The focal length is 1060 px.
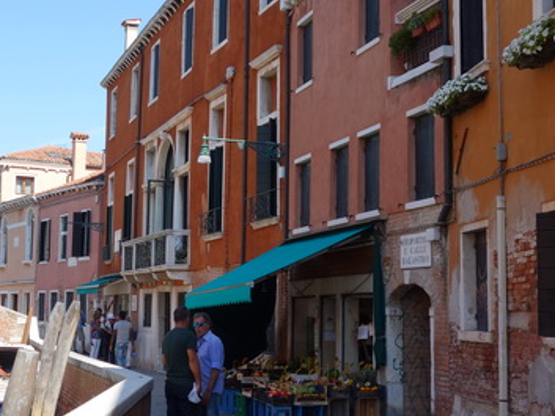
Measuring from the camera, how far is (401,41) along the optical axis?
12.8m

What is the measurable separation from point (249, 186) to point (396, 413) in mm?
6395

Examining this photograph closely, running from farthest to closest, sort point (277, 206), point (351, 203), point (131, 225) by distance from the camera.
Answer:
point (131, 225) > point (277, 206) > point (351, 203)

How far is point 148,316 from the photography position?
25714 mm

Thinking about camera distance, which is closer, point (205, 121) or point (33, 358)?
point (33, 358)

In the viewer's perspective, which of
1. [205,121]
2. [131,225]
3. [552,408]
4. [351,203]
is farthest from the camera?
[131,225]

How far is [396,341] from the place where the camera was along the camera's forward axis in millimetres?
13060

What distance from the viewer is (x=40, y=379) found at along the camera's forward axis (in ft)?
50.5

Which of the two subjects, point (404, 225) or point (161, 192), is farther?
point (161, 192)

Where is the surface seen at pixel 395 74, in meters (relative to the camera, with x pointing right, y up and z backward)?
(1.45, 1.65, -13.15)

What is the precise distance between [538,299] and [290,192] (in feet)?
25.8

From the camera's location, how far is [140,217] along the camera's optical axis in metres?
26.5

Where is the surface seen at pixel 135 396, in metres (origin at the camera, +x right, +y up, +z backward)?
(-1.19, -1.58, -8.90)

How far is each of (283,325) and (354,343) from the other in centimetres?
224

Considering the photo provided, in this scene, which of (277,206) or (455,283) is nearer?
(455,283)

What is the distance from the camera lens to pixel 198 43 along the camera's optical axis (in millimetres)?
22266

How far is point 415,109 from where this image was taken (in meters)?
12.5

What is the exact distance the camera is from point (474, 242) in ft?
36.3

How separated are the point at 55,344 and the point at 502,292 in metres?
7.46

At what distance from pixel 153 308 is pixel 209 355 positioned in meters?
15.4

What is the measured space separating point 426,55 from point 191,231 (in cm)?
1055

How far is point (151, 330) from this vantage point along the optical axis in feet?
82.5

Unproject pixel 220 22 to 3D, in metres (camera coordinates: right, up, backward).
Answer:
(-1.12, 3.68, -20.88)
